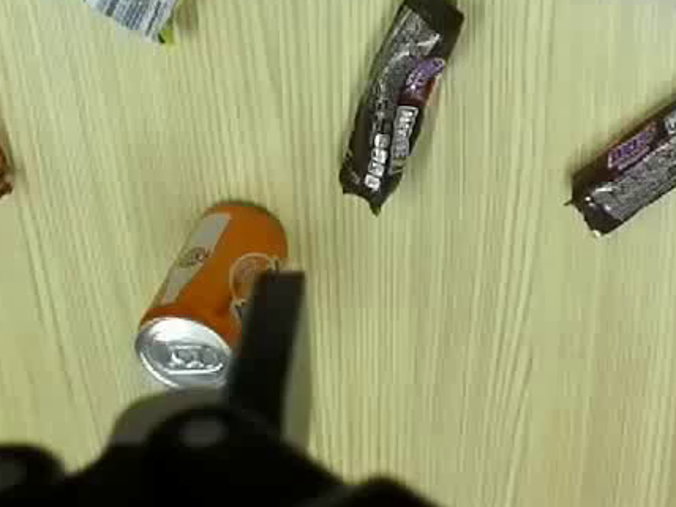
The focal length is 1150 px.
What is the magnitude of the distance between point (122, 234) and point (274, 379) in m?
0.587

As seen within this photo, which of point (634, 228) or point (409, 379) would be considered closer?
point (634, 228)

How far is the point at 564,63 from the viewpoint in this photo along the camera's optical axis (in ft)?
1.864

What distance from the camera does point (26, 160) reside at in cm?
68.5

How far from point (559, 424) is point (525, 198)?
16.8 centimetres

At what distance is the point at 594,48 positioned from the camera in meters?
0.560

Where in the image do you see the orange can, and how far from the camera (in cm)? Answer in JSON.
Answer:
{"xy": [212, 266], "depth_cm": 61.7}

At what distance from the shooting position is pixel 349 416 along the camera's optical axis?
0.752 meters

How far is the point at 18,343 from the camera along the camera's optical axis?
78.0cm

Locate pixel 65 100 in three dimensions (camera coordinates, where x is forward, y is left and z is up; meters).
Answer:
(0.652, 0.152, 0.086)

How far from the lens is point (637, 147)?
0.566m

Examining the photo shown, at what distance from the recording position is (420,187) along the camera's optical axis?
63.3 centimetres

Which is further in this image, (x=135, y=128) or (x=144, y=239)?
(x=144, y=239)

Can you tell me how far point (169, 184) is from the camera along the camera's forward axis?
671 mm

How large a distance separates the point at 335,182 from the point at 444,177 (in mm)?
62

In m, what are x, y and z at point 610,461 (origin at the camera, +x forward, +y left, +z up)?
(0.725, -0.172, -0.131)

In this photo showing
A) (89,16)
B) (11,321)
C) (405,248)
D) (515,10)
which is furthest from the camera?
(11,321)

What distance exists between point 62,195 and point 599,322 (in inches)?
12.77
